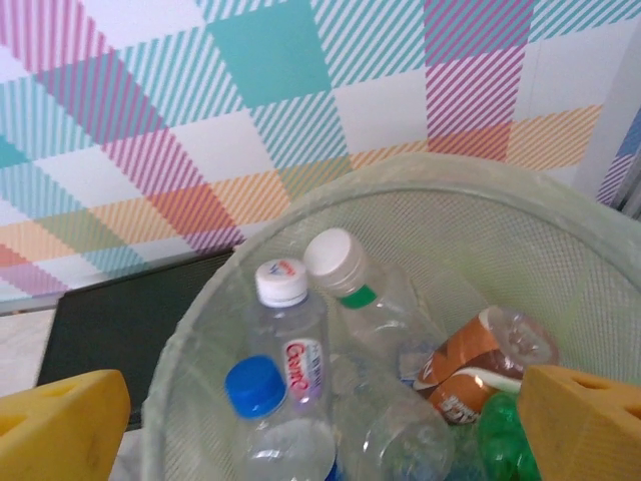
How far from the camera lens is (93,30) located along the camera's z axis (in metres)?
0.323

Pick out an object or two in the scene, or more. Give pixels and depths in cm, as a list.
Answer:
- pale-green bin (560,241): 21.9 cm

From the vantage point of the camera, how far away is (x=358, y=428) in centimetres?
26.1

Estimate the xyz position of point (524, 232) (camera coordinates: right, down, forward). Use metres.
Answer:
(0.125, -0.005, 0.235)

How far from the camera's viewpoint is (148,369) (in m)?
0.474

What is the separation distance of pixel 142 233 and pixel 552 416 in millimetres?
564

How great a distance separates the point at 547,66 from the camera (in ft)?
1.184

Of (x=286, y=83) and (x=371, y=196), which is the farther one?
(x=286, y=83)

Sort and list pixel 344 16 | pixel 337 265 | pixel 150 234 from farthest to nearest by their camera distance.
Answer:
pixel 150 234 → pixel 344 16 → pixel 337 265

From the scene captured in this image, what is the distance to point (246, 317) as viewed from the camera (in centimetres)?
25.5

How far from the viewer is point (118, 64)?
34.8cm

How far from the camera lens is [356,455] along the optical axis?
0.826 ft

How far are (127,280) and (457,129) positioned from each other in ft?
1.564

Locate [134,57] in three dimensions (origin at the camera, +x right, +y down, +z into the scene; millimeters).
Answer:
(-159, -162, 343)

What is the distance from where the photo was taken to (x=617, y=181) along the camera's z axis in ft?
1.612

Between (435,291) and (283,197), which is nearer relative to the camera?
(435,291)

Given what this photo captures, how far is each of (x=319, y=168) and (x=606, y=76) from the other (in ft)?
0.969

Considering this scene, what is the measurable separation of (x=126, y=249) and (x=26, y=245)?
0.143 m
